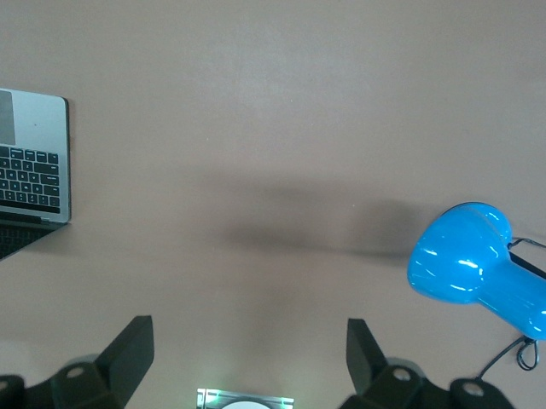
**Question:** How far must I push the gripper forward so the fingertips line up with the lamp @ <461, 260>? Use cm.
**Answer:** That'd be 17.0 cm.

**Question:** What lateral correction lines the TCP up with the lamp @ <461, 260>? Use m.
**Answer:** Just about 0.204 m to the right.

